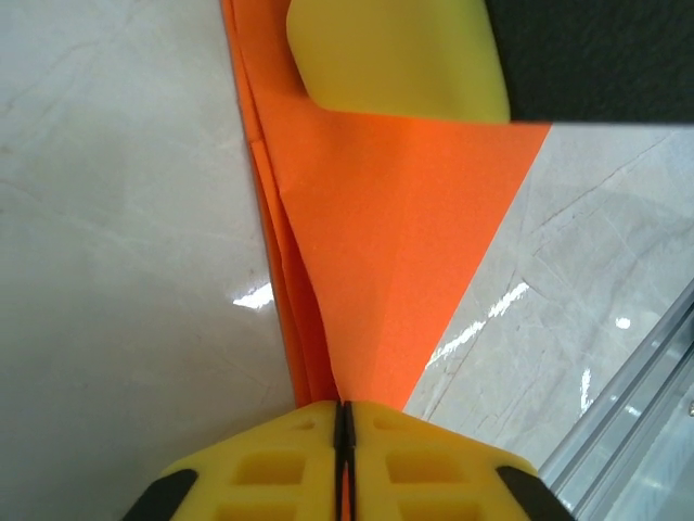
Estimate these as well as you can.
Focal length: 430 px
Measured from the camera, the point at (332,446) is 2.7 inches away.
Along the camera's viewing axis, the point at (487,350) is 5.0 inches out.
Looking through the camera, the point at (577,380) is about 6.7 inches away.
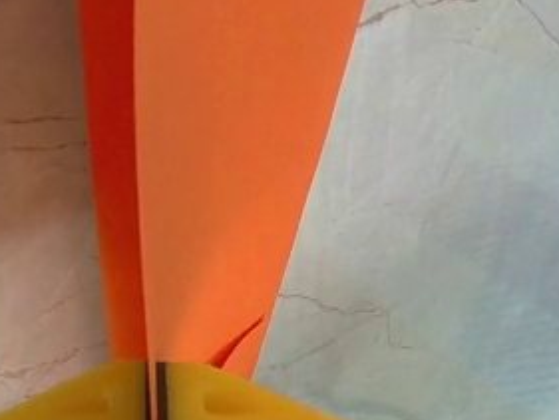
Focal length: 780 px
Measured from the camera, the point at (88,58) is 4.0 inches away.
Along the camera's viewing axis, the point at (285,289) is 6.7 inches out.
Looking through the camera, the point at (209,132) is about 4.9 inches away.
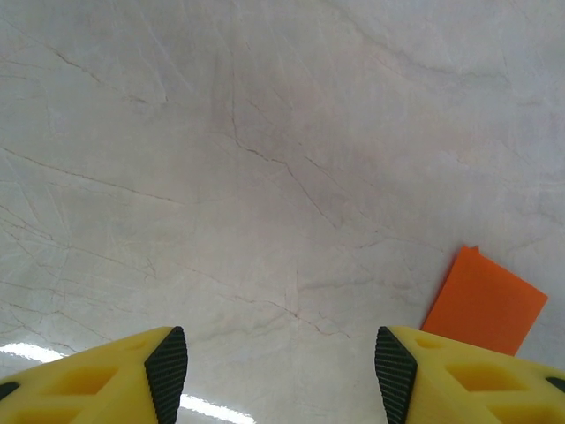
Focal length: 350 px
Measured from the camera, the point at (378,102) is 10.3 inches away.
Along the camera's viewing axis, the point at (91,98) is 7.1 inches out.
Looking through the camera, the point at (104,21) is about 7.1 inches away.
